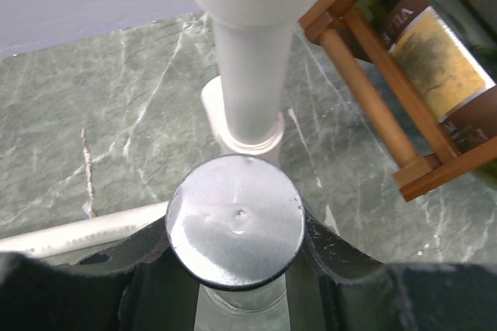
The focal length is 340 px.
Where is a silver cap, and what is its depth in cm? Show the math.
Position in the image: (234, 220)
Endpoints: (177, 258), (295, 187)
Span in pixels = √((295 − 177)² + (258 − 187)²) = 138 px
Physical span ≈ 3.3 cm
Distance = focal length × physical span / span in pixels = 340 × 3.3 / 138 = 8.1 cm
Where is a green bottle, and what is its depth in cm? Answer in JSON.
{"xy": [490, 72], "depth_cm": 18.0}
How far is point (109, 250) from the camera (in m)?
0.082
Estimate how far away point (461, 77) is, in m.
0.187
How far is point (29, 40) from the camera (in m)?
0.382
